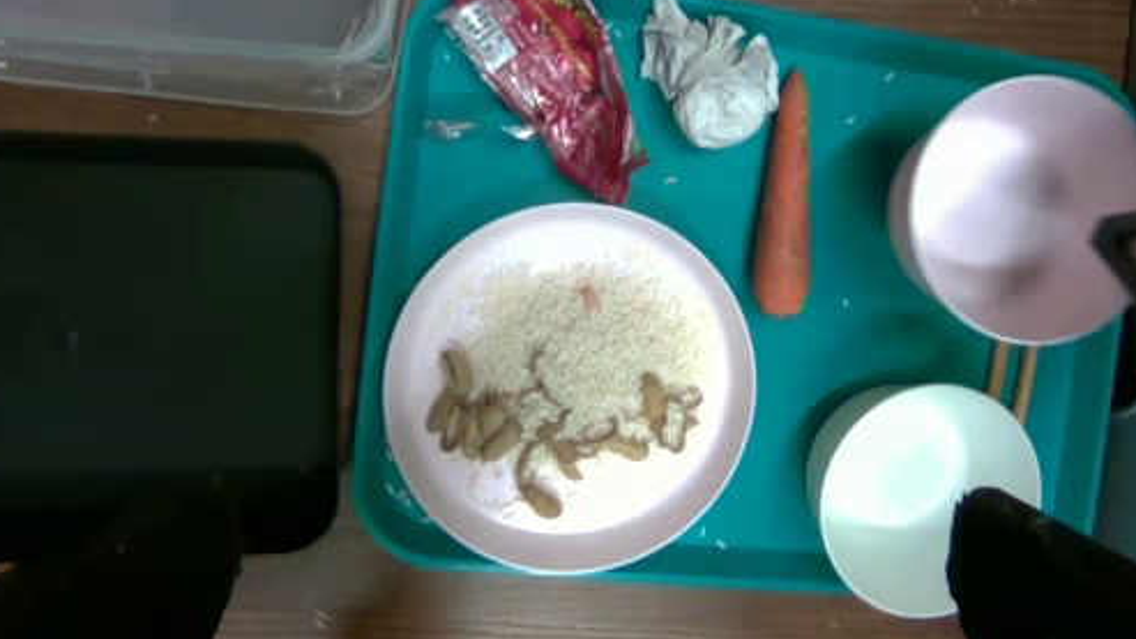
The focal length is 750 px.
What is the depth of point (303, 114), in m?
0.368
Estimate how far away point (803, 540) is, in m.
0.413
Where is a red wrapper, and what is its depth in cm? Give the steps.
Location: (519, 17)
Edges: (512, 110), (609, 39)
Size in pixels = √((609 - 512)² + (110 - 39)²) = 120 px
True size ≈ 5.9 cm
Distance from the camera = focal length × true size / size in pixels = 750 × 5.9 / 120 = 36.9 cm
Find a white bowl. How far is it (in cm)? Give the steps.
Location: (925, 444)
Edges: (842, 577), (984, 396)
Size in pixels = √((984 - 842)² + (577 - 396)²) = 230 px
True size ≈ 11.6 cm
Distance from the camera = focal length × true size / size in pixels = 750 × 11.6 / 230 = 37.8 cm
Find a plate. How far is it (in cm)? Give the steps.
Location: (637, 501)
Edges: (436, 521), (701, 256)
Size in pixels = √((701 - 436)² + (521 - 256)²) = 375 px
True size ≈ 18.7 cm
Distance from the camera = focal length × true size / size in pixels = 750 × 18.7 / 375 = 37.4 cm
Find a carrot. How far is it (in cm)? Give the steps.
Location: (782, 259)
Edges: (782, 95), (782, 317)
Size in pixels = 317 - 95 = 222 px
True size ≈ 11.6 cm
Distance from the camera = focal length × true size / size in pixels = 750 × 11.6 / 222 = 39.2 cm
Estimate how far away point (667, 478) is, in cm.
39.2
